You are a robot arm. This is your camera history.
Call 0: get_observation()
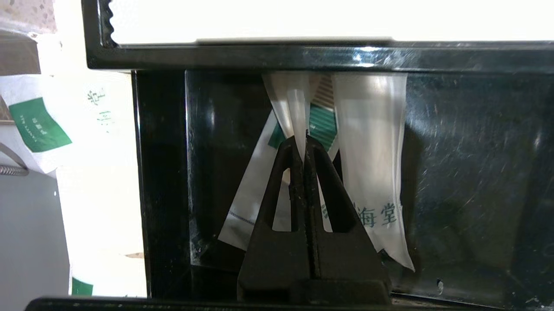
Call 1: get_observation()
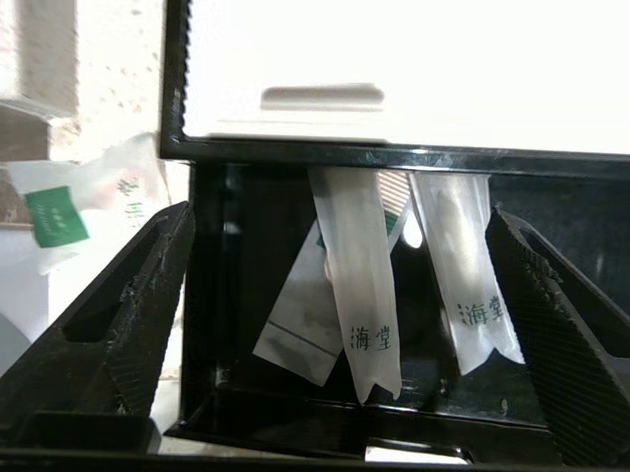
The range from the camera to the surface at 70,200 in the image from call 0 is 197 millimeters.
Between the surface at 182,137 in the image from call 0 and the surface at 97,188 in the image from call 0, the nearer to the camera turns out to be the surface at 182,137 in the image from call 0.
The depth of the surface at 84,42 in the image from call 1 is 233 millimeters.
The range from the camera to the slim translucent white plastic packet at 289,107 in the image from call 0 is 132 millimeters.
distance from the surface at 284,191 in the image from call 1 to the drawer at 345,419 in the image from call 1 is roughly 112 millimeters
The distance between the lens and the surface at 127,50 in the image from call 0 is 98 millimeters.
